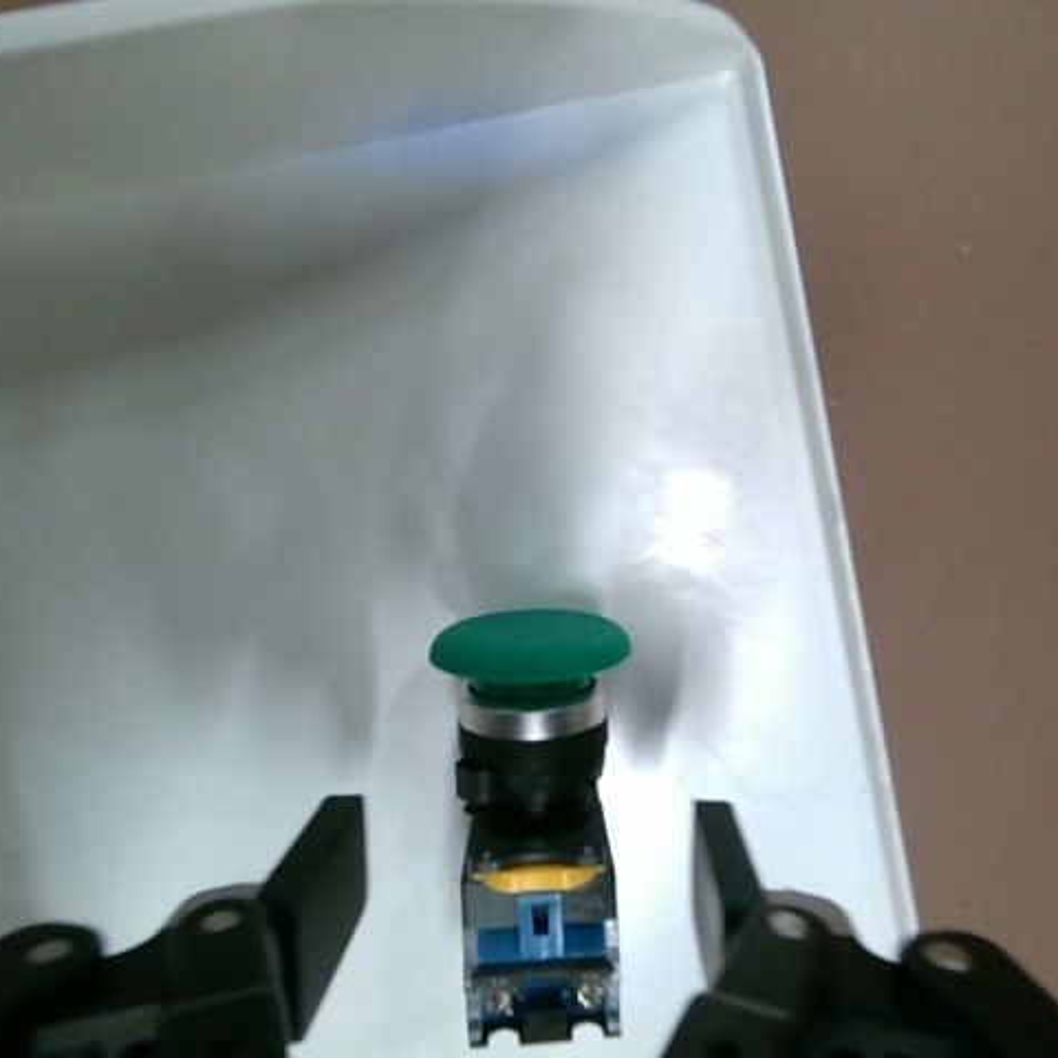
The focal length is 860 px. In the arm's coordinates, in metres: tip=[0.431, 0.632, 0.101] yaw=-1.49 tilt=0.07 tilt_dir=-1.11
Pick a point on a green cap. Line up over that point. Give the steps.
Green cap: at (523, 660)
Going straight down, the gripper lands at: (533, 818)
Offset right in the picture ≈ -0.001 m
Offset up in the picture ≈ 0.033 m
Picture right, in the arm's axes = (cos(yaw), sin(yaw)) = (cos(-1.49), sin(-1.49)) = (0.081, -0.997)
Picture up, in the arm's axes = (-sin(yaw), cos(yaw)) = (0.997, 0.081)
Move = offset right · picture right + offset up · picture up = -0.001 · (0.081, -0.997) + 0.033 · (0.997, 0.081) = (0.033, 0.004) m
New position = tip + move = (0.431, 0.632) + (0.033, 0.004) = (0.464, 0.636) m
Length of the move = √(0.033² + 0.004²) = 0.033 m
Lined up to begin with (within 0.02 m)? 0.033 ≥ 0.02, so no
